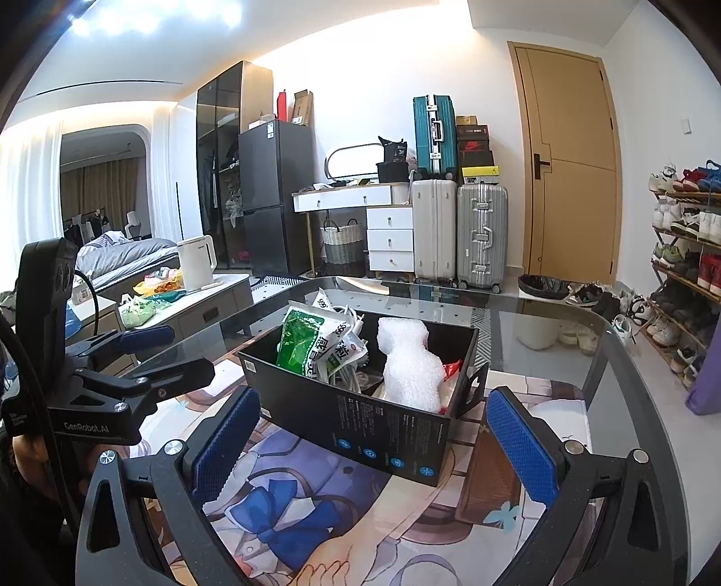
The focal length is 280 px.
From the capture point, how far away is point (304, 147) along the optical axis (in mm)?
2190

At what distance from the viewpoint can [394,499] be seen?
0.16 meters

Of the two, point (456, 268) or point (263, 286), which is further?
point (263, 286)

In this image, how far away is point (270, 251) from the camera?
7.661 feet

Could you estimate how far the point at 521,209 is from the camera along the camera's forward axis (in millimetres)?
1913

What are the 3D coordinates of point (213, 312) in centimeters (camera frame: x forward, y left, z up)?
(95.9, 63.1, -0.2)

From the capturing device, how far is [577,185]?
1.63 meters

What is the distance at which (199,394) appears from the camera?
266 mm

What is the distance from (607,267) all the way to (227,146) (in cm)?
380.0

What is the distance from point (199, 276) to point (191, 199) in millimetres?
2342

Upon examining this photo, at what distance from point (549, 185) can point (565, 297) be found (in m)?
1.40

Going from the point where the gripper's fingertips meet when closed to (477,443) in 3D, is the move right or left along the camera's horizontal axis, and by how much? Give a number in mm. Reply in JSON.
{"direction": "right", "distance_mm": 85}

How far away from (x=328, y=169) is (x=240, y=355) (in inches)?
97.40

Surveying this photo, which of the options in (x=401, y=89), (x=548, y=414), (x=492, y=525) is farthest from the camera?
(x=401, y=89)

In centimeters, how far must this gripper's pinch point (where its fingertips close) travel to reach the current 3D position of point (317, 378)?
7.8

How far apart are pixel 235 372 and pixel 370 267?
6.062ft

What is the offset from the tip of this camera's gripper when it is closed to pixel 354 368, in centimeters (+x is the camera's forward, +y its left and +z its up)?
(10.6, 1.8, -1.2)

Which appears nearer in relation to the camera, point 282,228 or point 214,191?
point 282,228

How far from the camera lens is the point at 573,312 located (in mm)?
442

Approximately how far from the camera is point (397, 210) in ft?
6.09

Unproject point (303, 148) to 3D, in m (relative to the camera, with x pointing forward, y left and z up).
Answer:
(2.180, 0.648, 1.517)

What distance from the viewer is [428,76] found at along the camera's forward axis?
166.9cm

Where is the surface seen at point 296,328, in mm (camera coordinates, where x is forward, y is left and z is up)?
(216, 62, -13)

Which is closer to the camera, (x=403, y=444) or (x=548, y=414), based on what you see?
(x=403, y=444)

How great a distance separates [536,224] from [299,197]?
1.97 metres

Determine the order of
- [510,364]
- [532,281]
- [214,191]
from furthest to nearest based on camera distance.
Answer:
[214,191]
[532,281]
[510,364]

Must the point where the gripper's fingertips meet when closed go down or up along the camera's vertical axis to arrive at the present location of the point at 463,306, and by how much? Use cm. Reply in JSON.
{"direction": "up", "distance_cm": 4.7}
